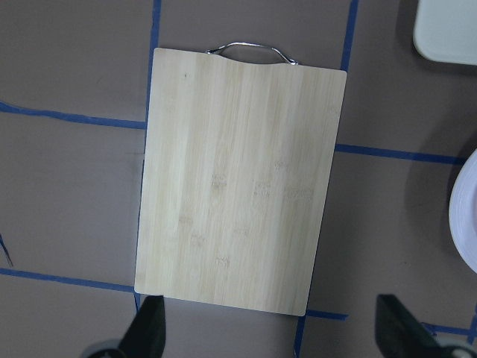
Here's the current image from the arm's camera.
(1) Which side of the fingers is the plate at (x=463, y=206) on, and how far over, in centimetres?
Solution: 26.1 to the right
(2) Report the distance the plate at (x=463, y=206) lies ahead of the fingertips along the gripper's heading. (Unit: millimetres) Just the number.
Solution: 269
